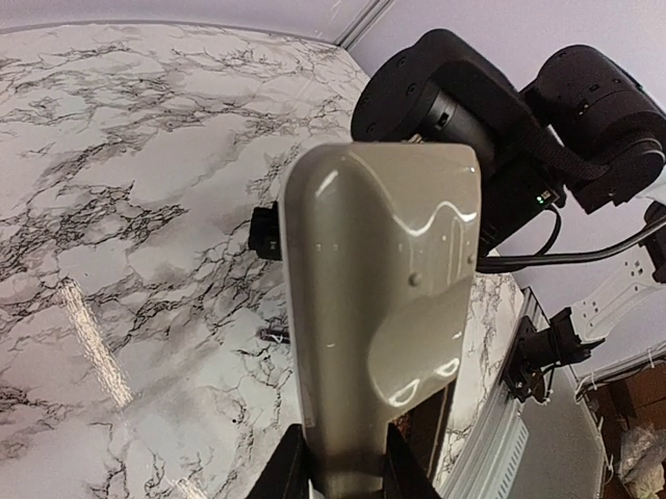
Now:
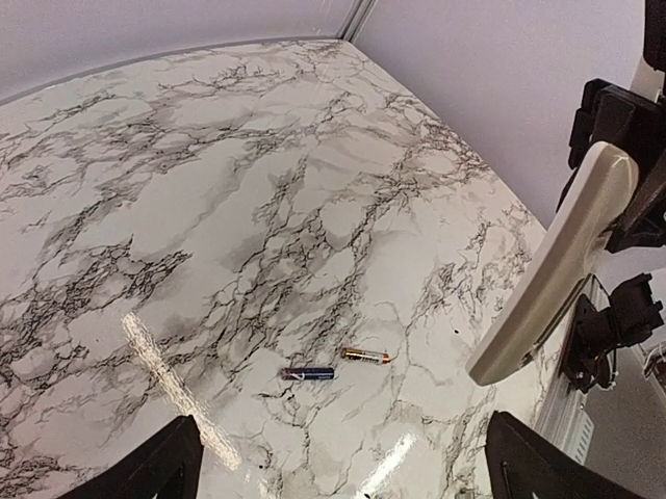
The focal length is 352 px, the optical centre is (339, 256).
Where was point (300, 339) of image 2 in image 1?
[279, 305]
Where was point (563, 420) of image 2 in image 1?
[502, 422]
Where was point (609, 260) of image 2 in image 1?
[553, 289]
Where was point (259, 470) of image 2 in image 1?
[232, 424]
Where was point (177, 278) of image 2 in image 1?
[172, 229]
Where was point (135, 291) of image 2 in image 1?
[130, 234]
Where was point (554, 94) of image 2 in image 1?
hidden
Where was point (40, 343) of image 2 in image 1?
[25, 269]
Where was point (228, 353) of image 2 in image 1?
[213, 307]
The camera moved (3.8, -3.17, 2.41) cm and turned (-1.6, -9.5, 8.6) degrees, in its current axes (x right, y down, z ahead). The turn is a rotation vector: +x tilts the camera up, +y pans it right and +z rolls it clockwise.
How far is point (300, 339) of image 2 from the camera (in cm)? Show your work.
Same point in image 1: (279, 305)
Lens distortion: small
Without the rotation = (279, 305) rotated by (1.6, 9.5, -8.6) degrees = (345, 298)
Disparity in x = 345 - 300 = 45 px
Pixels from centre = 345 - 339 = 6 px
Depth = (focal length * move right - pixels from centre * move ahead) / disparity = (352 * 3.8 - 6 * 2.41) / 45 = (1337.6 - 14.46) / 45 = 1323.14 / 45 = 29.4 cm
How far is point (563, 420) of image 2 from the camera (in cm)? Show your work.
Same point in image 1: (502, 422)
Lens distortion: too large to triangulate
Depth ≈ 36.7 cm
